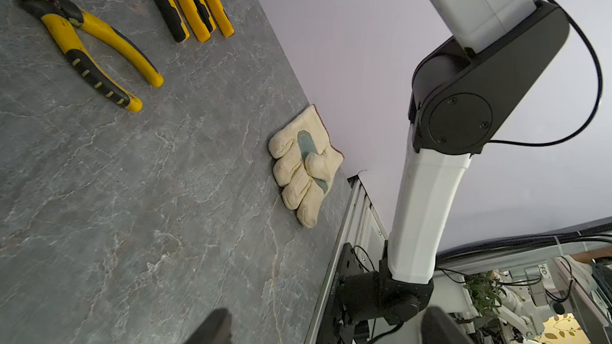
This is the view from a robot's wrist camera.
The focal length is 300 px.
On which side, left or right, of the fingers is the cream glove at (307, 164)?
left
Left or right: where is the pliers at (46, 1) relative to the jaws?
left
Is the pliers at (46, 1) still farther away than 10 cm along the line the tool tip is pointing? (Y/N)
Y.
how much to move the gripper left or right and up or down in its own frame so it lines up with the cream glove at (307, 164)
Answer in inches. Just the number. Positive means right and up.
-0.9, -6.0
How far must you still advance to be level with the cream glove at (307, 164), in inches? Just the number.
14.8
